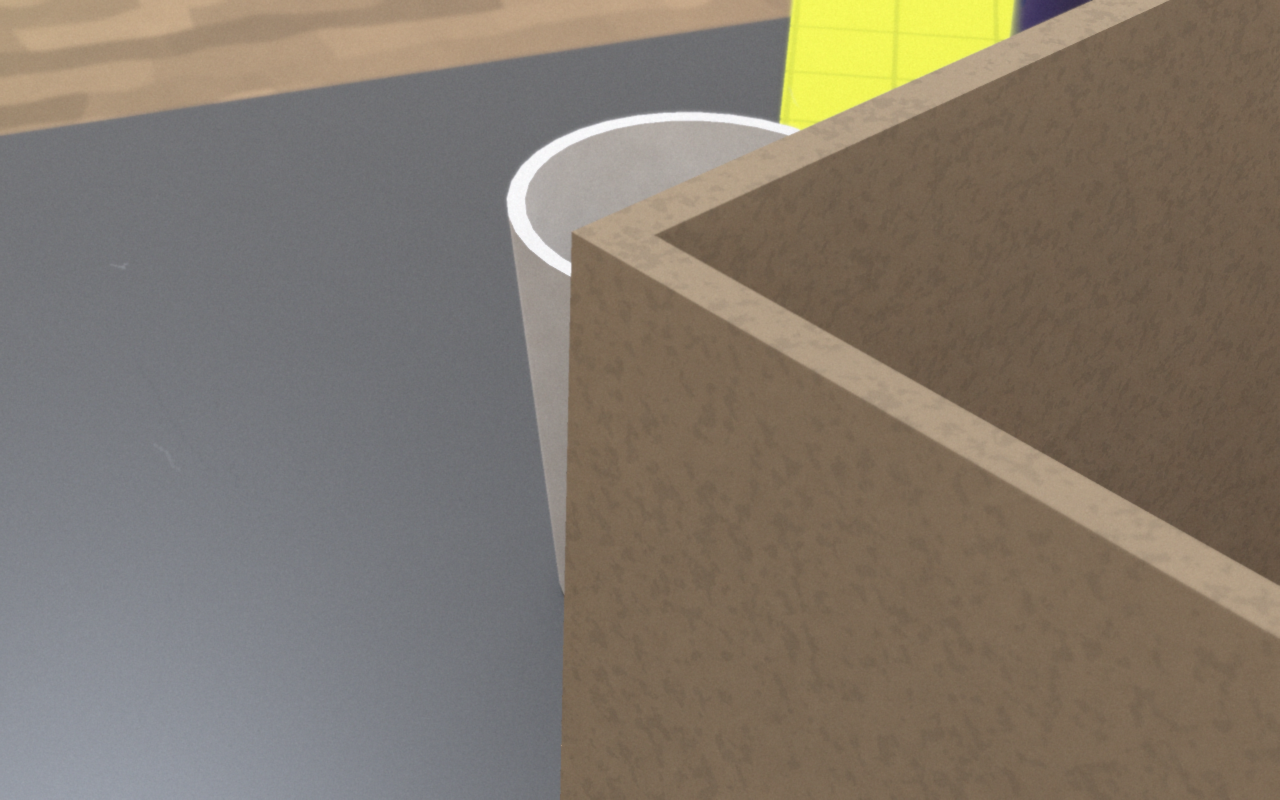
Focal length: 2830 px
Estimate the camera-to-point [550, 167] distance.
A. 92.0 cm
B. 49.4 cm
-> B.
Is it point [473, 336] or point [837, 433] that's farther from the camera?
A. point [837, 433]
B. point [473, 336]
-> B.
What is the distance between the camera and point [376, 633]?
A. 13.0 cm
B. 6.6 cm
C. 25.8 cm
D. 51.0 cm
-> D.
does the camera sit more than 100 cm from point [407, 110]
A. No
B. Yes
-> A.
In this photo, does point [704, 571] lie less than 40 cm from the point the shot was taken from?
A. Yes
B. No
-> A.
